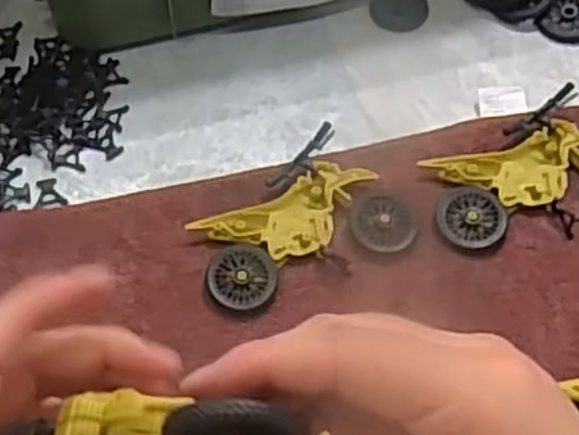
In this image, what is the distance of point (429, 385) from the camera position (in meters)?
0.192

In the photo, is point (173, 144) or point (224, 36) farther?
point (224, 36)

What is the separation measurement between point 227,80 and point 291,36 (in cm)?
5.8

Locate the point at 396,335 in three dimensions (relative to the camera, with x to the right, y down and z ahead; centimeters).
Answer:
(2.6, 2.9, 20.0)

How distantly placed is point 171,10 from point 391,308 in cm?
23.2

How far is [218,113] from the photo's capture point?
49.7 centimetres

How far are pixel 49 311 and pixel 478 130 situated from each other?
32.8 cm

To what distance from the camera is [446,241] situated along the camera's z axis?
0.439 meters

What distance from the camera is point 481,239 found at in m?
0.440

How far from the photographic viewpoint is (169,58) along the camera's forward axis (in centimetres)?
52.2

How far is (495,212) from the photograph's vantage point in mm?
445

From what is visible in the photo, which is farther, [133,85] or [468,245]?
[133,85]

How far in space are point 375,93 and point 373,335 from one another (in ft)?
1.078

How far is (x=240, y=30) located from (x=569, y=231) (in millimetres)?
246

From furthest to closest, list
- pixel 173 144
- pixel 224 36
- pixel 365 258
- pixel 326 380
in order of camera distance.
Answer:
pixel 224 36
pixel 173 144
pixel 365 258
pixel 326 380

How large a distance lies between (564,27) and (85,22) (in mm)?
315

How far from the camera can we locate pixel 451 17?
54.4 cm

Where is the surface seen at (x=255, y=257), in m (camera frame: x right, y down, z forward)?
(-0.019, 0.021, 0.425)

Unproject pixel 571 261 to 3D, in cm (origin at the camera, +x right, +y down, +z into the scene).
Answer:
(14.9, 2.3, 43.7)

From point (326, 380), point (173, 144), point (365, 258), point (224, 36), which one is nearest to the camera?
point (326, 380)

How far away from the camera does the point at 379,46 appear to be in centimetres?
53.0

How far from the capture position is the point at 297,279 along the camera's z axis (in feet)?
1.401

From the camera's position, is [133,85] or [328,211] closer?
[328,211]
